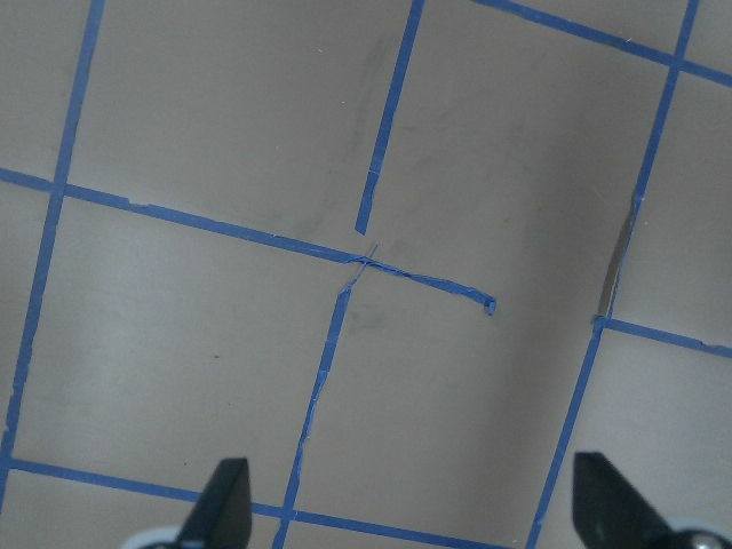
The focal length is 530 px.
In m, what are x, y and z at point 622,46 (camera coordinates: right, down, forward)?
(0.221, -0.199, 0.461)

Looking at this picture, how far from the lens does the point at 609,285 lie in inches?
19.24

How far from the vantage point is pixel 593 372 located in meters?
0.498

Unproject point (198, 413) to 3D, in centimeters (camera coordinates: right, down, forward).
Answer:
(-14.8, 12.1, 46.2)

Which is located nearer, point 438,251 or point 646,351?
point 438,251

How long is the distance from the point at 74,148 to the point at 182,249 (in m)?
0.115

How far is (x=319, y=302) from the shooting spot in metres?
0.462

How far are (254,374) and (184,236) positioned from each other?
132 mm

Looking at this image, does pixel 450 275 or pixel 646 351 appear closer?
pixel 450 275

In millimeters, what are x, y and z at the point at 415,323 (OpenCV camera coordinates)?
(42, 43, 473)

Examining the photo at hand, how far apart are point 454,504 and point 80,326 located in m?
0.368

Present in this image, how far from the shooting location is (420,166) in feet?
1.497

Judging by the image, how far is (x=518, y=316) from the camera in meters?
0.483

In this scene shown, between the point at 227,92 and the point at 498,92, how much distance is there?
0.227 metres

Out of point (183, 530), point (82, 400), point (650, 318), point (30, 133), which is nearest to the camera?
point (183, 530)

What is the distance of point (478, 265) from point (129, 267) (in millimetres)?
298

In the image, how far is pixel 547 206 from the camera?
1.552 ft

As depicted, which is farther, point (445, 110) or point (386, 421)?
point (386, 421)

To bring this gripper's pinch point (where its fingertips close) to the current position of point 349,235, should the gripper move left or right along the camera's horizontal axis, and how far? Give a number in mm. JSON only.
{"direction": "left", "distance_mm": 28}

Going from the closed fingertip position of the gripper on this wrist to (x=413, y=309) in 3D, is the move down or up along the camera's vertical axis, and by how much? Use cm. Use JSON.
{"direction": "up", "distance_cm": 2.7}

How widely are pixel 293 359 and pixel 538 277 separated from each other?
23.1 cm

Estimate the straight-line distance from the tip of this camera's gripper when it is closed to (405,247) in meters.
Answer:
0.315

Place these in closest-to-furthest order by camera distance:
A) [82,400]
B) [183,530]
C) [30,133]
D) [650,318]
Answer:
[183,530], [30,133], [82,400], [650,318]

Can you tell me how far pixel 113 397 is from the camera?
1.487ft

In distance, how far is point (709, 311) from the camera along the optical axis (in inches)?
19.79

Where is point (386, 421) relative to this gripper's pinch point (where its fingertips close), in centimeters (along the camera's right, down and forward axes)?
(0.4, 7.5, 32.1)

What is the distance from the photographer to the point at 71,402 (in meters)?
0.450
